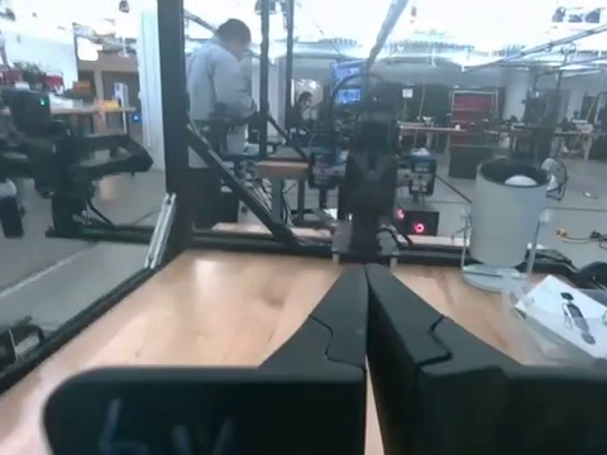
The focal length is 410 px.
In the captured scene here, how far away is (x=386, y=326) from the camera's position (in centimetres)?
7.9

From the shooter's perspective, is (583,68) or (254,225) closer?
(254,225)

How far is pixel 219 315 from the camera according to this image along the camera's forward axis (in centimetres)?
55.7

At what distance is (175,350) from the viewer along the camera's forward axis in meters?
0.476

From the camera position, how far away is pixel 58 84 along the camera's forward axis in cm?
405.4

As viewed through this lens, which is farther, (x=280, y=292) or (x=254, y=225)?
(x=254, y=225)

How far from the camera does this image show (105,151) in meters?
0.884

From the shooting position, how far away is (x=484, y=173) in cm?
63.1

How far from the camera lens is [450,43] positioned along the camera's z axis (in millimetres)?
4344

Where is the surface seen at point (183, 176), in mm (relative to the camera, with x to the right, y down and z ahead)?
(-220, -95, 765)

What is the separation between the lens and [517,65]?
14.353 feet

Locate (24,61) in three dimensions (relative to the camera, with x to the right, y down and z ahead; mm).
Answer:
(-2591, -1547, 3871)

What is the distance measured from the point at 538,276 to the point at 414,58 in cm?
423.8

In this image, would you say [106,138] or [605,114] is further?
[605,114]

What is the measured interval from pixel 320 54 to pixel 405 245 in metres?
3.246

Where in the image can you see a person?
(219, 76)

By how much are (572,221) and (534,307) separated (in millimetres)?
4036

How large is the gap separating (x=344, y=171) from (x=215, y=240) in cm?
29.6
